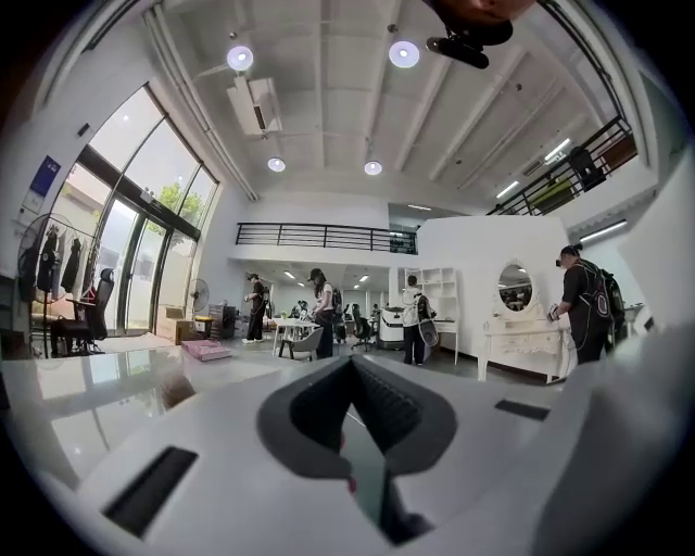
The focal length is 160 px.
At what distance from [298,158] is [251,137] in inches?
65.26

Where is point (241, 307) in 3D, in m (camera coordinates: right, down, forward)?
(-3.893, 1.210, 5.318)

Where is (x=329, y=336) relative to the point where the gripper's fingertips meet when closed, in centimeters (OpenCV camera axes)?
(-28.0, 85.9, 222.6)

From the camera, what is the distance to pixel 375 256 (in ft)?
15.756

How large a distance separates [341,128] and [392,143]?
1733 mm

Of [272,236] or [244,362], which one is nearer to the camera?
[244,362]

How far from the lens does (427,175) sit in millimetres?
5477

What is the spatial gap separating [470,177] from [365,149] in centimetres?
424.0

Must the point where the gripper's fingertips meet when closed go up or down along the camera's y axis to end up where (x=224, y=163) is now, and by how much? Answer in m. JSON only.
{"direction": "up", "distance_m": 3.174}

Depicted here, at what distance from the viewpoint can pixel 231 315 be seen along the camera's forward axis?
3.844 metres

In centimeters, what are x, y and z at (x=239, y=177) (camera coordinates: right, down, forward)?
(-332.6, -299.9, 403.3)

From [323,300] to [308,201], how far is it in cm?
411.8

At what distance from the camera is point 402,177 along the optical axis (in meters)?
5.567

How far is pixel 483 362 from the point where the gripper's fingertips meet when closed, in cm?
194.2

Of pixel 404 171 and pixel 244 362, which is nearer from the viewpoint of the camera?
pixel 244 362

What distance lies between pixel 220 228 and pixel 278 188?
2432 mm

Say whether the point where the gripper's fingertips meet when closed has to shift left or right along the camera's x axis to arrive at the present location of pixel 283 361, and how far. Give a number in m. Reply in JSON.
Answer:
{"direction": "left", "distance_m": 0.318}

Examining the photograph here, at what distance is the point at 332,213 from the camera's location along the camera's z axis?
204.06 inches

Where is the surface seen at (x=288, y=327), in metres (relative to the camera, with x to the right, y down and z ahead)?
(-0.830, 0.733, 2.145)

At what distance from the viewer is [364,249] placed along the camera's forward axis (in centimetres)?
491.9

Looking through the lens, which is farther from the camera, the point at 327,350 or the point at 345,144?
the point at 345,144

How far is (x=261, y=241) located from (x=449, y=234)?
5427 mm

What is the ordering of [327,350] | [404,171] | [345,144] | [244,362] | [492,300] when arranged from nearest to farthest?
1. [244,362]
2. [492,300]
3. [327,350]
4. [345,144]
5. [404,171]

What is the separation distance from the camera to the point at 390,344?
12.069 ft

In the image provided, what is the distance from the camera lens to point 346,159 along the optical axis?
4931 mm

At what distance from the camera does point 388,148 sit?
180.06 inches

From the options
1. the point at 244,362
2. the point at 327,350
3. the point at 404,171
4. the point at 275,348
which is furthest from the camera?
the point at 404,171
